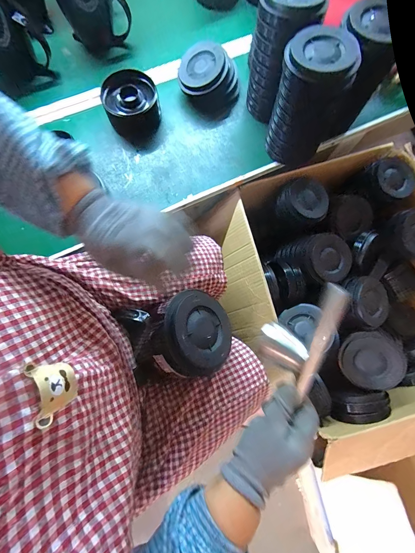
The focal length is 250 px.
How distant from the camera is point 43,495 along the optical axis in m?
0.174

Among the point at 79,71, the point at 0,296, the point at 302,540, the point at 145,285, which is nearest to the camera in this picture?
the point at 0,296

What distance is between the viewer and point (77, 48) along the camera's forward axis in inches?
24.64

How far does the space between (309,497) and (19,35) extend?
5.594 ft

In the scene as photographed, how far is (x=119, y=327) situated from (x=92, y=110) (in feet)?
1.723

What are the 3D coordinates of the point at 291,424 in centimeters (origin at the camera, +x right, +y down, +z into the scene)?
(9.9, 17.3, 28.9)

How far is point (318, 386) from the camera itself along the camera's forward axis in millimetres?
539

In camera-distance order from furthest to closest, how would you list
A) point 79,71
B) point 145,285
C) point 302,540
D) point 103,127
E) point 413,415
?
point 302,540, point 79,71, point 103,127, point 413,415, point 145,285

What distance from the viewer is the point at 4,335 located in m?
0.200

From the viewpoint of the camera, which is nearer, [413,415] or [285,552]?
[413,415]

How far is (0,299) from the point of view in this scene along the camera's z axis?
0.213 metres

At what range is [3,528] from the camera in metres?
0.152

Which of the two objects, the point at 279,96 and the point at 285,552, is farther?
the point at 285,552

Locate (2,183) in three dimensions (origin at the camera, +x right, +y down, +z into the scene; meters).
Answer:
(-0.192, -0.087, 0.231)

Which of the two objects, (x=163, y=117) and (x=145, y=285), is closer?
(x=145, y=285)

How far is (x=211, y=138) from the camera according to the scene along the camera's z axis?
598 millimetres

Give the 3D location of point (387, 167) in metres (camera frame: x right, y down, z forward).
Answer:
(0.463, -0.281, 0.634)

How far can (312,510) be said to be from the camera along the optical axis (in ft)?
3.070

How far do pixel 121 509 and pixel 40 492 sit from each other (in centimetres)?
7.7

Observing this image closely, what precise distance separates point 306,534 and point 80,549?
51.77 inches

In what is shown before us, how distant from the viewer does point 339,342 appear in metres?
0.569

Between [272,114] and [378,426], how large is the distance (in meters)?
0.694

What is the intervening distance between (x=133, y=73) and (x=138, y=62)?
157 mm
